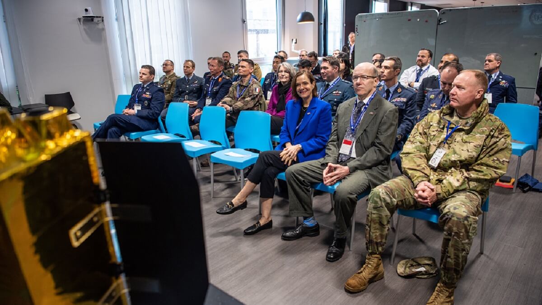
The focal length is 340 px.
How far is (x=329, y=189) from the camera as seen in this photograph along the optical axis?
2531 mm

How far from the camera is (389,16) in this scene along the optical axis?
6.88 meters

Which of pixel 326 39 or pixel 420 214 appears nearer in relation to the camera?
pixel 420 214

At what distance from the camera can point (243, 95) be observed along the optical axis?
181 inches

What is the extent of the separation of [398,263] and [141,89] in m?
3.97

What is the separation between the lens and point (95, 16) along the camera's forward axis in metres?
5.75

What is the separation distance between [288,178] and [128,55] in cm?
495

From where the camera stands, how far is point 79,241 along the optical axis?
56 cm

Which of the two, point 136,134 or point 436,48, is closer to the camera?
point 136,134

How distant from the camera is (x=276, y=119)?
13.2ft

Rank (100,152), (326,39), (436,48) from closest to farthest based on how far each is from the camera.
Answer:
1. (100,152)
2. (436,48)
3. (326,39)

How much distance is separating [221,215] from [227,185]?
720mm

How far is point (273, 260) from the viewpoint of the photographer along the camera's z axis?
7.92 feet

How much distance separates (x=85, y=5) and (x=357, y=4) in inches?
343

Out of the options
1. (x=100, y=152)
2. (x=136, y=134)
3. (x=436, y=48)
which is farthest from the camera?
(x=436, y=48)

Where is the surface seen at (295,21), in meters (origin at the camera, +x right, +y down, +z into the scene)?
(0.66, -3.61, 9.47)

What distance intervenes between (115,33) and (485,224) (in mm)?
6194

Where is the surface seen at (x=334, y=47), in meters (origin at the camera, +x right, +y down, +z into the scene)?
(2.05, -3.35, 11.04)

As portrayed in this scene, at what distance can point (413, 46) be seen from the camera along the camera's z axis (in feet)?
22.0

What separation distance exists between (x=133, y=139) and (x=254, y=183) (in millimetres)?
2318

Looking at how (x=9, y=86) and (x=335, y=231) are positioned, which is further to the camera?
(x=9, y=86)

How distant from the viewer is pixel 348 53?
9156 millimetres

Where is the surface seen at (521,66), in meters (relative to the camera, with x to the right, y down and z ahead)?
(4.12, -1.41, 5.66)
